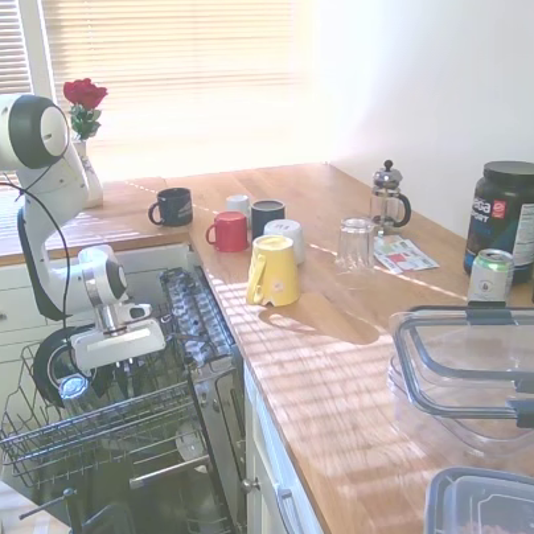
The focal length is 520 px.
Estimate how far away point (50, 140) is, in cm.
70.8
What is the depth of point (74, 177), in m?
0.865
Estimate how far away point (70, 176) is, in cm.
85.8
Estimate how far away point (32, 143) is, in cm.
69.4
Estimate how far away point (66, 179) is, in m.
0.855
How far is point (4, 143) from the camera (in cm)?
70.2
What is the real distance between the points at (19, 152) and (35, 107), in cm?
6.4
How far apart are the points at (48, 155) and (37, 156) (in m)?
0.014
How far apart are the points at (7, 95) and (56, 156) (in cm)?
10.5
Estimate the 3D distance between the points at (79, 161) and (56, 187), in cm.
6.0
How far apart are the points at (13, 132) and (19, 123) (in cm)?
1.4
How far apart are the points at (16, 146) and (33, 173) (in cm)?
13.8
